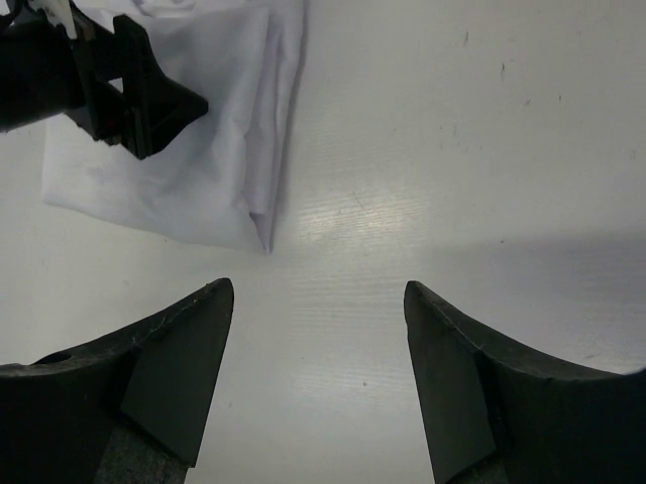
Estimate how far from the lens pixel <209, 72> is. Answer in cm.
Around 34.4 cm
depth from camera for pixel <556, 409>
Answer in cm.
Around 4.9 cm
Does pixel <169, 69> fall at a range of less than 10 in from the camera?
No
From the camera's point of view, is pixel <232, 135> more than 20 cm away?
Yes
